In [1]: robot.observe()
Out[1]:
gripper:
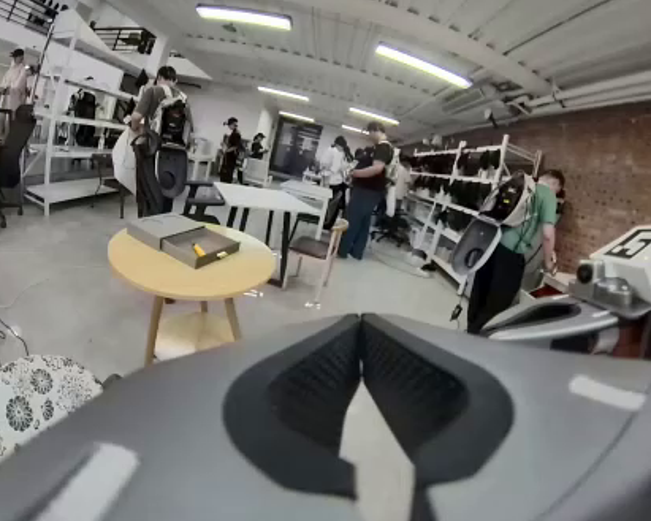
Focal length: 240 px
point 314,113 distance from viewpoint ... 15.2 ft.
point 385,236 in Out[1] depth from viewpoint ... 15.1 ft.
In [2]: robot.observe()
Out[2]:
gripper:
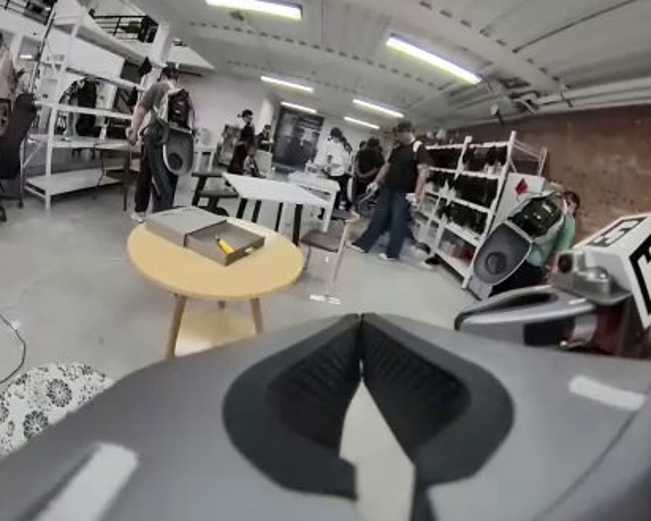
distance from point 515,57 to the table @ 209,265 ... 11.1 ft.
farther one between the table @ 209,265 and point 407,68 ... Point 407,68.
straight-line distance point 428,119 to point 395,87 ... 4.3 ft.
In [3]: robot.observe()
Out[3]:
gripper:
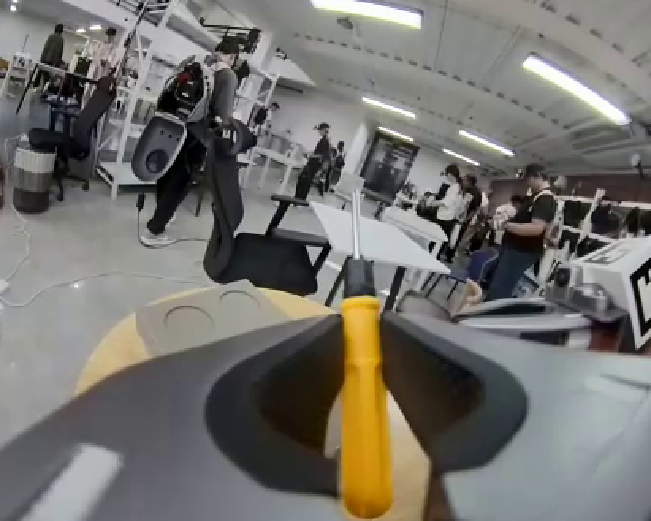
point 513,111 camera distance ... 8.1 ft.
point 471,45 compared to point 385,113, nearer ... Point 471,45.
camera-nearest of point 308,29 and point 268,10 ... Point 268,10.
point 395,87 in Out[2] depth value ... 12.2 ft.
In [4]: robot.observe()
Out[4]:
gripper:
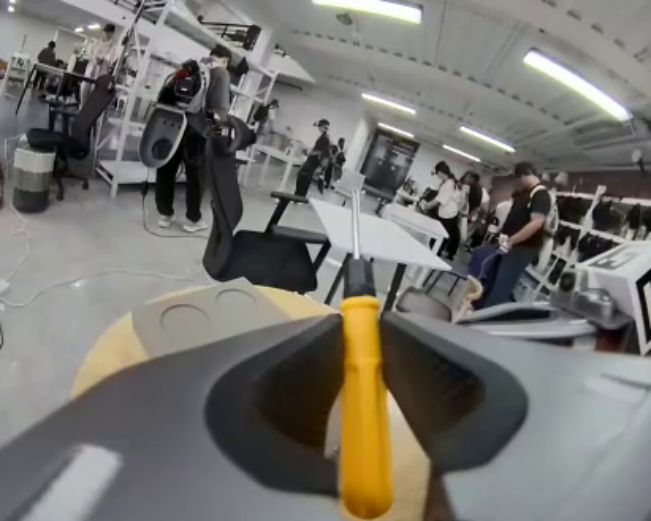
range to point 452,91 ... 9.5 ft.
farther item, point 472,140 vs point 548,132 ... Point 472,140.
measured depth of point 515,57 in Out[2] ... 5.0 ft.
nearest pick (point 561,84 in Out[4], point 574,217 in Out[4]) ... Point 561,84 in Out[4].
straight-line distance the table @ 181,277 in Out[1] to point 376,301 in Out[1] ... 6.2 ft.
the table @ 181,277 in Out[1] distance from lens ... 2.2 ft.
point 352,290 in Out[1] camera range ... 7.8 ft.
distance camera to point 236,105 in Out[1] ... 15.2 ft.
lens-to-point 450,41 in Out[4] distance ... 5.8 ft.
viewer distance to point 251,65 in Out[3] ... 8.0 ft.
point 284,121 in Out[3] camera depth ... 14.4 ft.
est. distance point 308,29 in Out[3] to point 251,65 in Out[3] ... 4.2 ft.
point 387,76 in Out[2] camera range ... 10.7 ft.
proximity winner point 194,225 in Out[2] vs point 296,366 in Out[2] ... Point 296,366 in Out[2].
